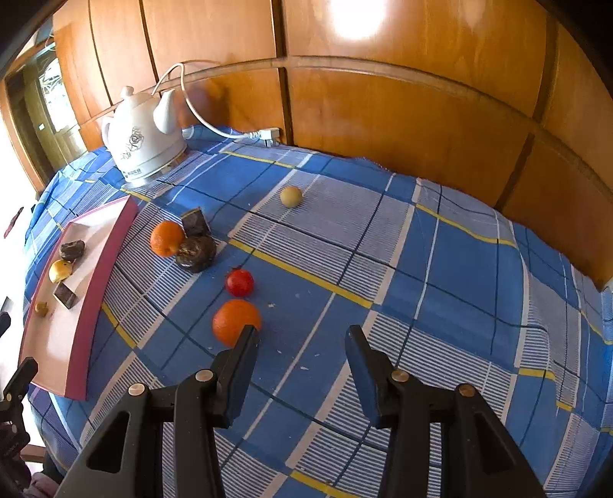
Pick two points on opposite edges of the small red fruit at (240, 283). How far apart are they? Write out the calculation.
Physical size ≈ 2.8 cm
Endpoints: (226, 276), (253, 290)
Apparent size = √((253 − 226)² + (290 − 276)²) = 30 px
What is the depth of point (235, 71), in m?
0.310
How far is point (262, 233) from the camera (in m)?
0.258
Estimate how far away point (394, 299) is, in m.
0.204
